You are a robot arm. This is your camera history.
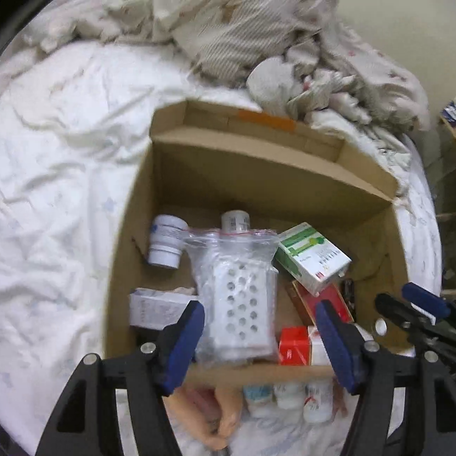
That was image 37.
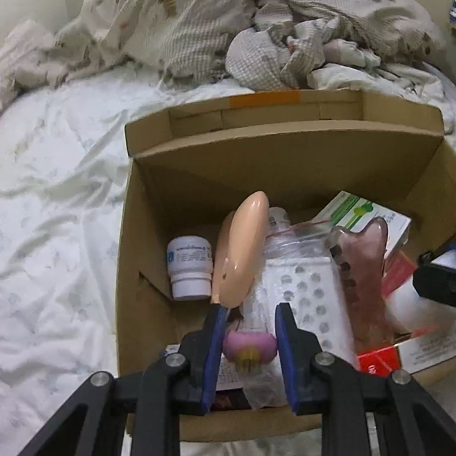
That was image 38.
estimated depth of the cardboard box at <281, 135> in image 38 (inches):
7
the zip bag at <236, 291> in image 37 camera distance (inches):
7
